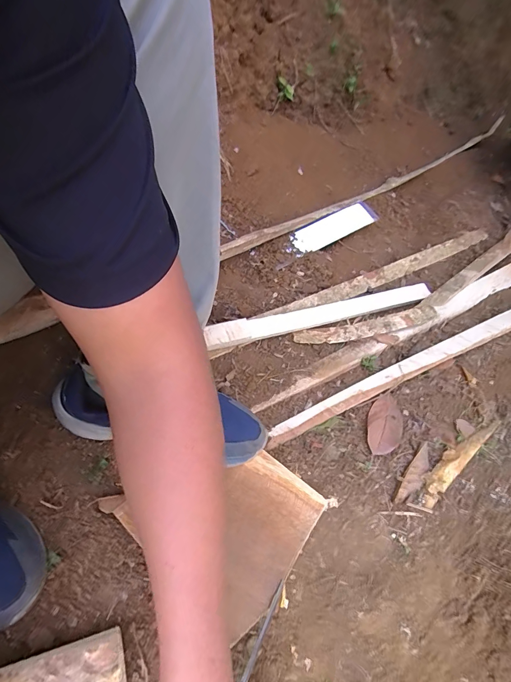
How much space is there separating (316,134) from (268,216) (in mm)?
379

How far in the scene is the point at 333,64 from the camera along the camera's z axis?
0.956 metres

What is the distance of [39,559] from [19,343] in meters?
0.300

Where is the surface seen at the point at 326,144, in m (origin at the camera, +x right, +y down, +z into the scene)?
(0.207, -0.571, 1.000)

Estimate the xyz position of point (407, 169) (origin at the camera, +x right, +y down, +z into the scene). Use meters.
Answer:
(0.491, -0.552, 1.107)

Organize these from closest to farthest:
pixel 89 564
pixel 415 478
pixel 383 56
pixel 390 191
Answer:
pixel 89 564 < pixel 415 478 < pixel 390 191 < pixel 383 56

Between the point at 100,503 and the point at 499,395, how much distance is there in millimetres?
695

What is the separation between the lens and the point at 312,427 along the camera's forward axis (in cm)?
55.6

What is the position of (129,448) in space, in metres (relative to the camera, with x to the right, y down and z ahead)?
(-0.089, 0.076, 0.243)

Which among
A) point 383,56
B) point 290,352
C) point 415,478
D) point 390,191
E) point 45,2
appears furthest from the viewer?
point 383,56

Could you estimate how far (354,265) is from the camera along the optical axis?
81.8 centimetres

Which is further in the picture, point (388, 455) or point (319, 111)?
point (319, 111)

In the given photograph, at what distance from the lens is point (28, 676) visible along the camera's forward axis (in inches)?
12.42

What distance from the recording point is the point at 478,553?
18.94 inches

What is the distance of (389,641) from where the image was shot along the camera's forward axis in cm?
41.9

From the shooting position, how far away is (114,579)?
0.406 metres

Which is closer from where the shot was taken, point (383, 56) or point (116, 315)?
point (116, 315)

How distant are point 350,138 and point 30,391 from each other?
1086 mm

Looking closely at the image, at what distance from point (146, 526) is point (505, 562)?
1.695 feet

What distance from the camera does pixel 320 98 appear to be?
3.388ft

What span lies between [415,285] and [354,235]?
19.3 cm

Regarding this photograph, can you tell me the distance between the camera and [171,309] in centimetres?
23.0

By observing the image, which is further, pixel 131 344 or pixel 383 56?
pixel 383 56
